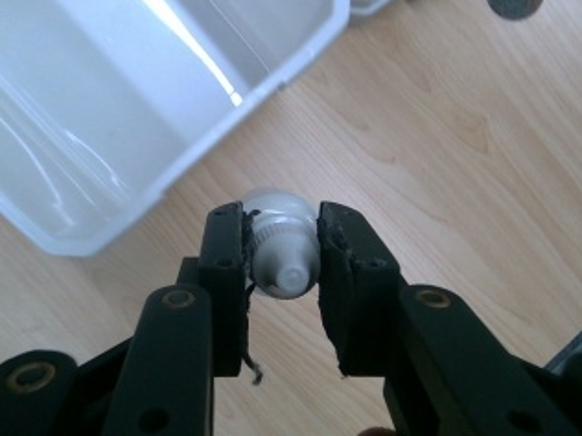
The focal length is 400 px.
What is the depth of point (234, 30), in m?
0.29
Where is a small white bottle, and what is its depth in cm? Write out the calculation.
Position in the image: (284, 258)
Opposite edges: (253, 245), (317, 239)
Size in pixels = √((317 - 253)² + (245 - 239)²) = 64 px
Actual size ≈ 1.6 cm
Depth = focal length × actual size / size in pixels = 400 × 1.6 / 64 = 10.0 cm
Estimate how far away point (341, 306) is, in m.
0.08
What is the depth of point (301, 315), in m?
0.31
